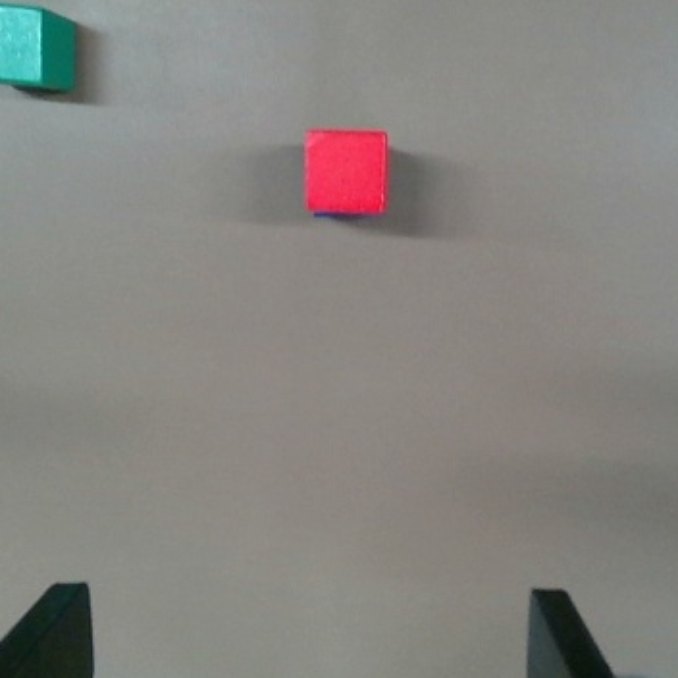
* **depth of the green cube at pixel (x=22, y=43):** 490 millimeters.
* **width of the red block at pixel (x=347, y=160):** 49 millimeters.
* **distance from camera to the red block at pixel (x=347, y=160):** 454 millimeters.
